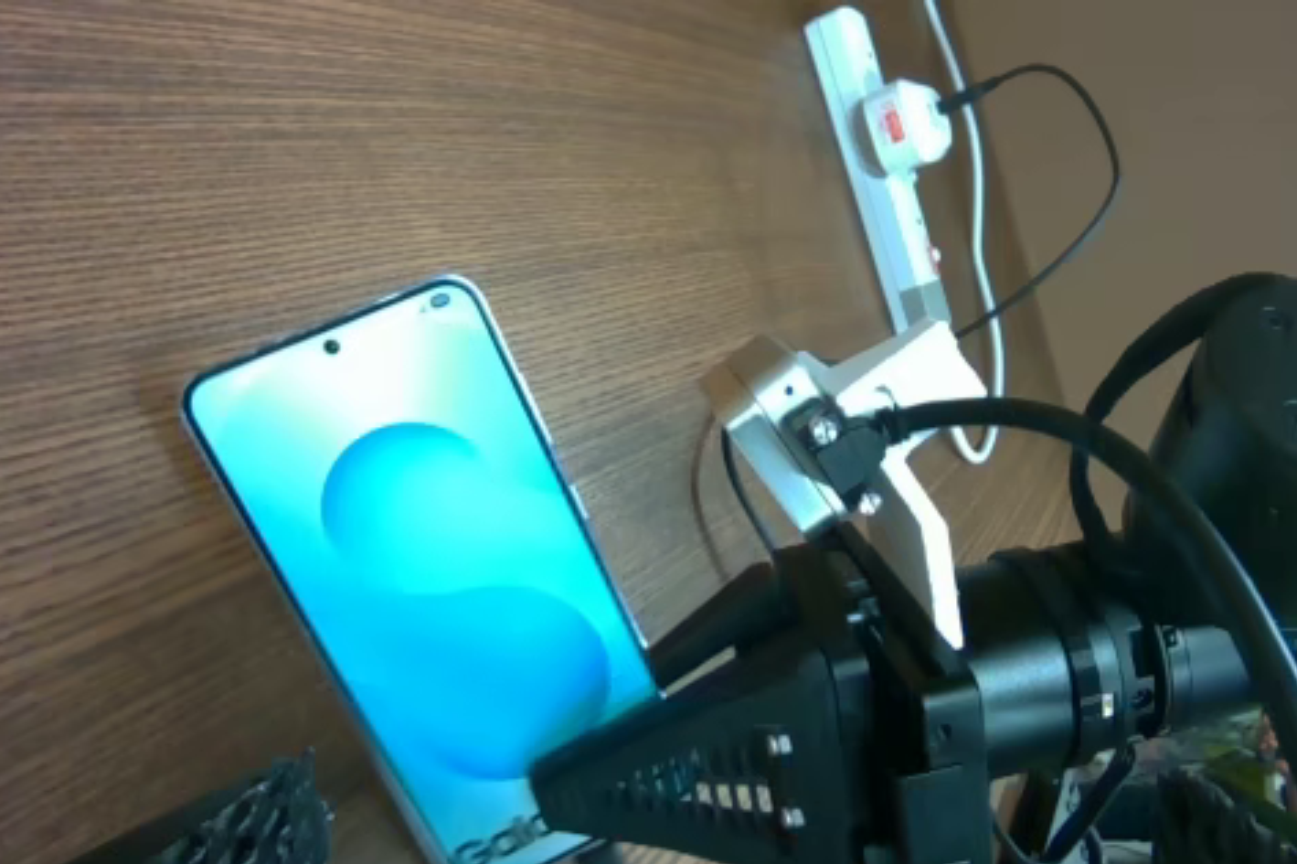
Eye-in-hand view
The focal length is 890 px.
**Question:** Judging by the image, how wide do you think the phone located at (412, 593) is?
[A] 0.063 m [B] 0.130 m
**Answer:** [A]

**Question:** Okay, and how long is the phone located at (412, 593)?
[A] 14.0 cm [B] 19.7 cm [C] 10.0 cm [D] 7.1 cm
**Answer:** [A]

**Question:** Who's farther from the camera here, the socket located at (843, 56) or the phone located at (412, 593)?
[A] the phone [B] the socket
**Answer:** [B]

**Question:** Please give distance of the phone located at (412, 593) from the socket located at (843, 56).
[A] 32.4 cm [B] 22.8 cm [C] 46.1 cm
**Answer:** [C]

